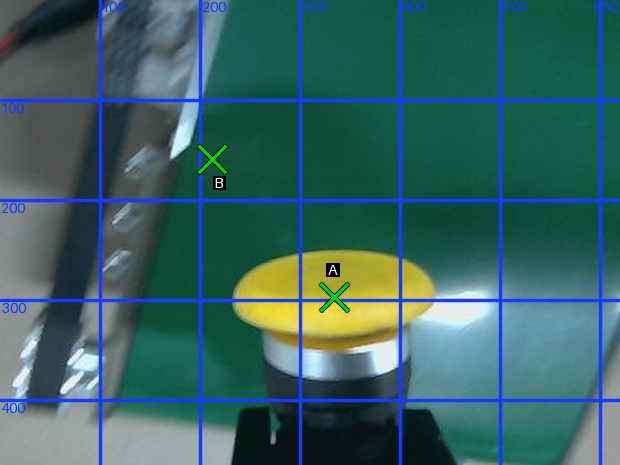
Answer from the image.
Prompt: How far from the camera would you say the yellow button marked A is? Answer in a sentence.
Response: In camera coordinates, the yellow button marked A has a depth of 12.8 cm.

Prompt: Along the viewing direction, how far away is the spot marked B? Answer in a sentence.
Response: The spot marked B has a depth from the camera of 17.2 cm.

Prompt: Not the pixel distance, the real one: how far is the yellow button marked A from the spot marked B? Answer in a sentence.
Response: A string stretched from the yellow button marked A to the spot marked B would measure 6.2 cm.

